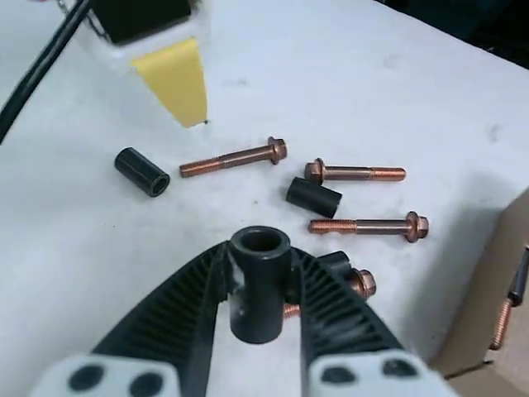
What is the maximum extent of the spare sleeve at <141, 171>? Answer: 3.5 centimeters
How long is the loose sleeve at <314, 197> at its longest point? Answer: 3.3 centimeters
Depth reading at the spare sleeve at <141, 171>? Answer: 22.9 centimeters
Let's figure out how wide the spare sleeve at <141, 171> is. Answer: 1.7 centimeters
